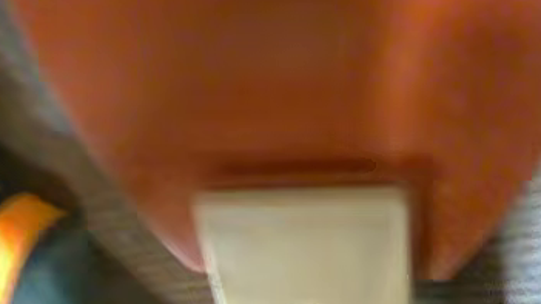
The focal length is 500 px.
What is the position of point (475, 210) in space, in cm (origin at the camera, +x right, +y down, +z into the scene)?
(3.1, 0.9, 7.9)

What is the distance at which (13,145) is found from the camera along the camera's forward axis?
110 millimetres

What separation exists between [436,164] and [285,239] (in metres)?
0.026

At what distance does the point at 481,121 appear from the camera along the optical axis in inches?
2.93

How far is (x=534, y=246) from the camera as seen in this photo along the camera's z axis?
9.1 cm

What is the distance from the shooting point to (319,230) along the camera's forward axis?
8.0cm

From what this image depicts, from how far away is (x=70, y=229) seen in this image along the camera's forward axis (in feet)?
0.358

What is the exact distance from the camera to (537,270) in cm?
9.3

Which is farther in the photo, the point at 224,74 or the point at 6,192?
the point at 6,192

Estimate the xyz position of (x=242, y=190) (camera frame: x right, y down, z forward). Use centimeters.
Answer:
(-0.5, 0.6, 8.4)

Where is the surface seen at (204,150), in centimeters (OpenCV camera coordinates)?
(-1.2, 0.0, 8.8)

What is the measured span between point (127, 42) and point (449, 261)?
6.5 centimetres

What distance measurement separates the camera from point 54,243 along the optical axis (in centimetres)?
10.5

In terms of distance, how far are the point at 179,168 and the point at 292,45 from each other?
30mm

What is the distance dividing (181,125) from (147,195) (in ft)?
0.054

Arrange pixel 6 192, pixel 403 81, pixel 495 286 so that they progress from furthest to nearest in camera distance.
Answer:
1. pixel 6 192
2. pixel 495 286
3. pixel 403 81

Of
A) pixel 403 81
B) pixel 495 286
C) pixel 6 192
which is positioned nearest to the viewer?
pixel 403 81

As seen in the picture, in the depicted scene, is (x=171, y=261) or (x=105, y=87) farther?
(x=171, y=261)

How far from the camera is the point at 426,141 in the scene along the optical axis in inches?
3.03

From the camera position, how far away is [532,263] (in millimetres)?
92

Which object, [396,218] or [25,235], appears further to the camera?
[25,235]

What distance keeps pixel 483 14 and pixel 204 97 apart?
0.043m
